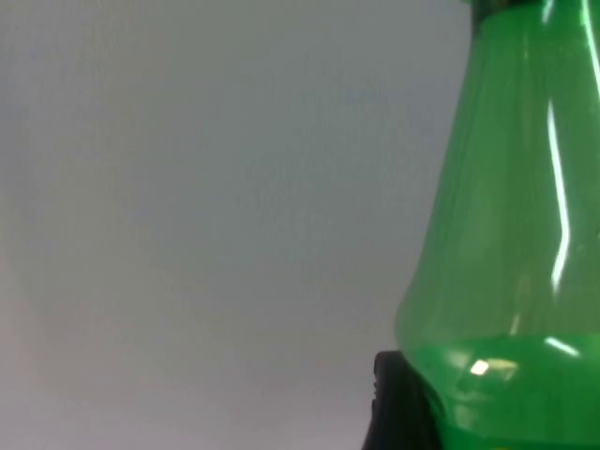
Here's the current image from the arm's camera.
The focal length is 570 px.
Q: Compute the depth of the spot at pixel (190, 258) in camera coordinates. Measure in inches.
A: 10.8 in.
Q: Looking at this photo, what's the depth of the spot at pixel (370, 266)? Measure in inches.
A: 11.5 in.
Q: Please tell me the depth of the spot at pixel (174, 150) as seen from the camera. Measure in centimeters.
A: 25.9 cm.
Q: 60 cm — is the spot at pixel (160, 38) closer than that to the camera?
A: Yes.
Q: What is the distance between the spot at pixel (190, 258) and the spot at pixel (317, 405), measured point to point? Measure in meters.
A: 0.108 m.
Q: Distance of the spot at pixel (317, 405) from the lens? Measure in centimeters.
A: 31.0 cm.
